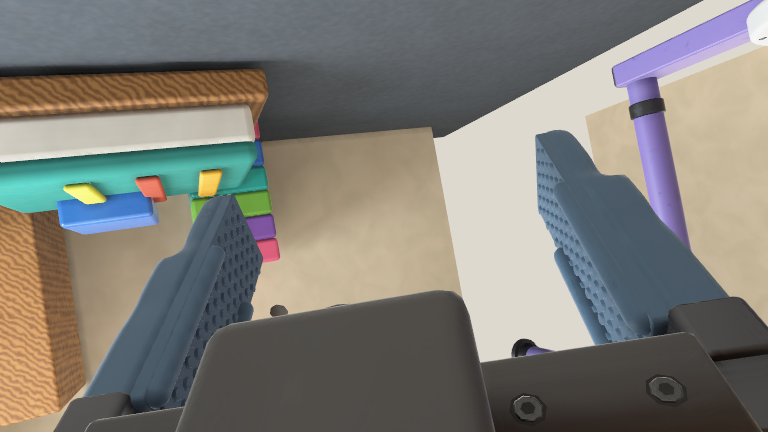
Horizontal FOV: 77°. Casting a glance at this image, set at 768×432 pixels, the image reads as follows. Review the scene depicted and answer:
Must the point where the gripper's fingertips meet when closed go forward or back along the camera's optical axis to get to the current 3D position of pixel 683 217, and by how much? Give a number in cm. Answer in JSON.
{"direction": "forward", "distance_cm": 39.0}

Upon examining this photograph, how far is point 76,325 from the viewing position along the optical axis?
153.30 inches

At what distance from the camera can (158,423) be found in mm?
76

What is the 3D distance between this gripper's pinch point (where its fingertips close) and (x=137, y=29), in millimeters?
2410

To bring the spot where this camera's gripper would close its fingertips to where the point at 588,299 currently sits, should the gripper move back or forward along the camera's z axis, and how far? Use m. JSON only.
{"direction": "back", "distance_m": 0.039}

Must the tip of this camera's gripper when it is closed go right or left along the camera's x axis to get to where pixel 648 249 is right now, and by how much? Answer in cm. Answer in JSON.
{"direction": "right", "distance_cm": 5.1}

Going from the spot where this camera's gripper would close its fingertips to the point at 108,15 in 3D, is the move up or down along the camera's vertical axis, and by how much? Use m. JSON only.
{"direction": "up", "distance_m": 0.818}

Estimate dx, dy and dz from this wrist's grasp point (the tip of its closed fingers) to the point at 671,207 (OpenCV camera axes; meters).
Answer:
(0.322, -0.005, 0.388)

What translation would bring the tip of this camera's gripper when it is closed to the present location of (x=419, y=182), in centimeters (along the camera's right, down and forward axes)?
(38.0, -35.5, 505.6)

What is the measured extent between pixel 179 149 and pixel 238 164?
309 millimetres

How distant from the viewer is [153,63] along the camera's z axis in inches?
99.06

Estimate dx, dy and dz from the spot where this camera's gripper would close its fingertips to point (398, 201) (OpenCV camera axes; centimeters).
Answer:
(15.1, -14.8, 494.3)

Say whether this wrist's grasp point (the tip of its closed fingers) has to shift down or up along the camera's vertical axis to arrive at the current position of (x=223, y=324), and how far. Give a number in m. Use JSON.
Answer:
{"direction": "down", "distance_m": 0.034}

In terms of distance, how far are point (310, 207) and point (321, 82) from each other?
172.0 centimetres

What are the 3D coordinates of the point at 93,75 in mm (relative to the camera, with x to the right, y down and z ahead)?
(-1425, -689, 2381)

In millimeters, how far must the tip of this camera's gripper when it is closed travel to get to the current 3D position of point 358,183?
4818

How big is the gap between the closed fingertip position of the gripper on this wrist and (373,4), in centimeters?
236.3

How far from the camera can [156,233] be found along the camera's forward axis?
4.23 metres

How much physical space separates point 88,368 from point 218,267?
15.242 ft

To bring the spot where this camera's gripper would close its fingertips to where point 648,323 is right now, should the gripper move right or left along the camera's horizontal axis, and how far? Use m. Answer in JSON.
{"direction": "right", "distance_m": 0.045}
